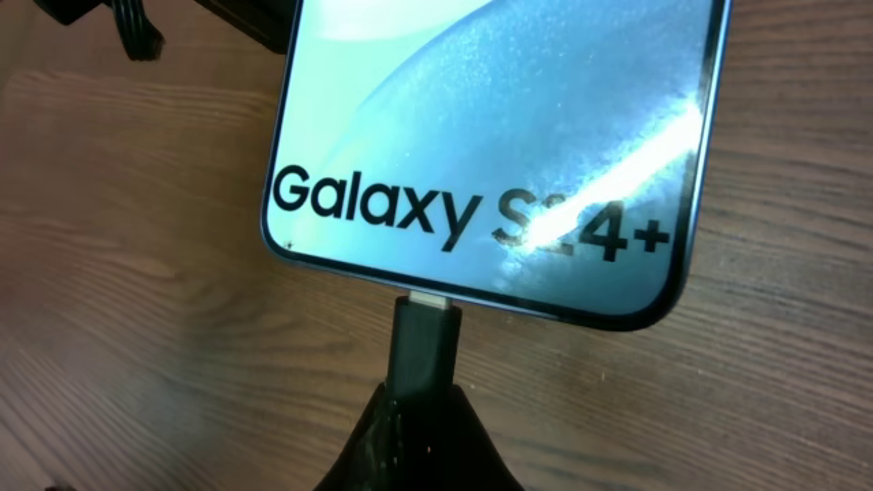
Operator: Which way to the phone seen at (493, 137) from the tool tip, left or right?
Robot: right
